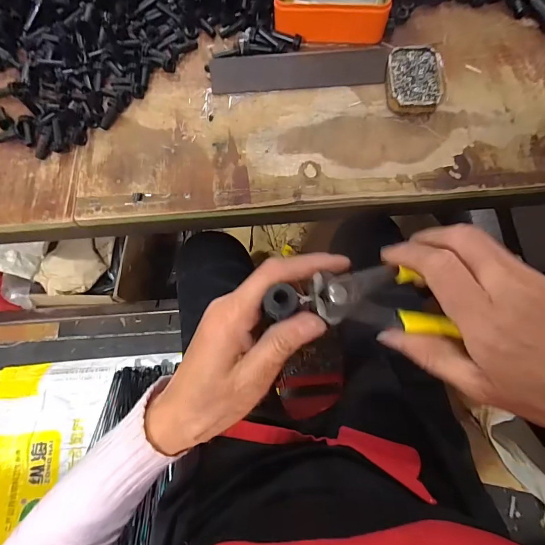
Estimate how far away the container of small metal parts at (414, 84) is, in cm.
42.6
